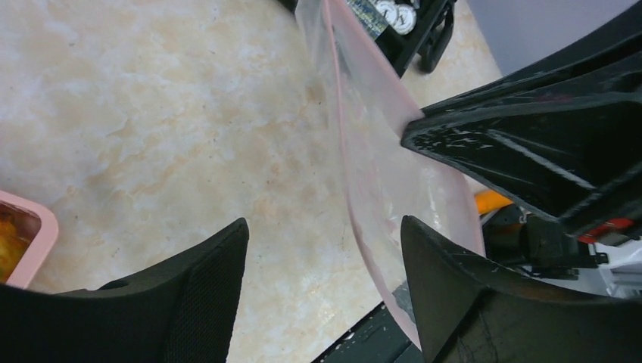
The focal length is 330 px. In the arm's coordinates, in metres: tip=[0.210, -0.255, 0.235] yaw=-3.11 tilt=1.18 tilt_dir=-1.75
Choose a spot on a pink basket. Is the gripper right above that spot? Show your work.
Pink basket: at (36, 223)
Going straight down, the gripper lands at: (227, 248)
Offset right in the picture: about -0.144 m
Offset up in the picture: about 0.010 m
Picture right, in the arm's axes = (cos(yaw), sin(yaw)) = (cos(-3.11), sin(-3.11)) = (-1.000, -0.032)
Picture up, in the arm's axes = (-sin(yaw), cos(yaw)) = (0.032, -1.000)
Move = offset right * picture right + offset up * picture up = -0.144 * (-1.000, -0.032) + 0.010 * (0.032, -1.000) = (0.144, -0.005) m
Target = tip + move = (0.210, -0.255) + (0.144, -0.005) = (0.354, -0.260) m
Distance to move = sqrt(0.144^2 + (-0.005)^2) = 0.144 m
Lined up (within 0.02 m)? 0.144 >= 0.02, so no
